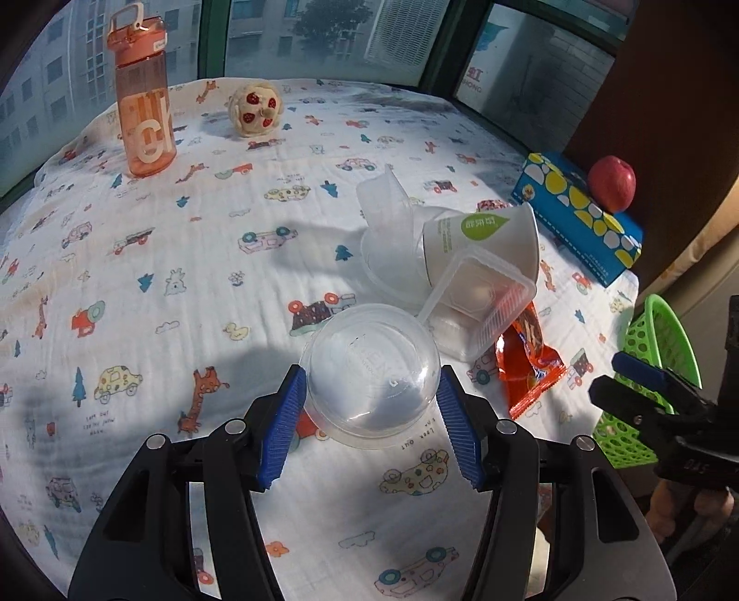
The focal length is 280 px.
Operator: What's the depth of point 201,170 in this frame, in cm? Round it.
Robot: 28 centimeters
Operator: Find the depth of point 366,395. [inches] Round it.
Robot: 5 inches
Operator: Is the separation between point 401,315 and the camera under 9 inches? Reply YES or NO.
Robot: YES
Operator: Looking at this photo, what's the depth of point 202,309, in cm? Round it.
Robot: 19 centimeters
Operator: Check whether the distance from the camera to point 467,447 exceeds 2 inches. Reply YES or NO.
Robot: YES
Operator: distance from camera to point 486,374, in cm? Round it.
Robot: 21 centimeters
